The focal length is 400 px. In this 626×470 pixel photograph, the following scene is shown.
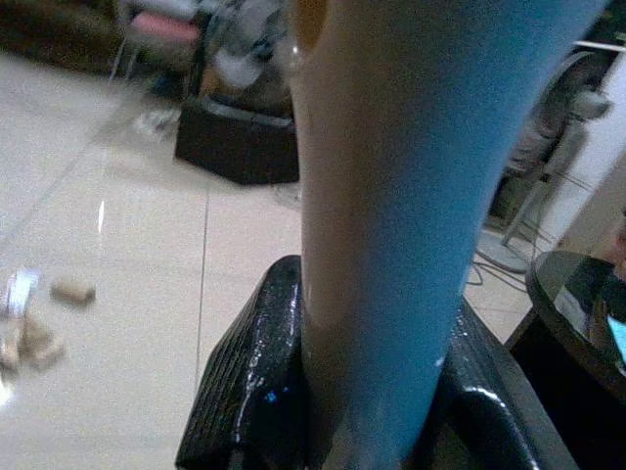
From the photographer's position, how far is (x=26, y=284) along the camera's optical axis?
920 mm

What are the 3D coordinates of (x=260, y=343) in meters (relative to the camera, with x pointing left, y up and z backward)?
(0.008, -0.017, -0.061)

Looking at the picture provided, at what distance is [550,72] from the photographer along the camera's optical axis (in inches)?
2.22

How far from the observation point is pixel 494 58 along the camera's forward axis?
1.98 inches

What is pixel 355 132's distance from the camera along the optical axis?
58 mm

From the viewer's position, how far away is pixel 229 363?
6.1 centimetres

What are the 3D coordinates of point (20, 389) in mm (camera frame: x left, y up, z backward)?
(549, -287, -740)

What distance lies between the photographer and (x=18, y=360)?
75.9cm

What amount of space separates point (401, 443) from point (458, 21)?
0.059m

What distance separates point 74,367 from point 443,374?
934 mm

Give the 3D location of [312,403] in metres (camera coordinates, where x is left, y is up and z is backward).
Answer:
(0.000, -0.026, -0.062)

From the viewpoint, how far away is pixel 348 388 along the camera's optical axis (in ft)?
0.186

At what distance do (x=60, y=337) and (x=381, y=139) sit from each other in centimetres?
99.4

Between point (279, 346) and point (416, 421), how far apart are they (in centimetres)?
2.3

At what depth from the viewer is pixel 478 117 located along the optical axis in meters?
0.054

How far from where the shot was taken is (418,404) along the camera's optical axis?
5.8 cm
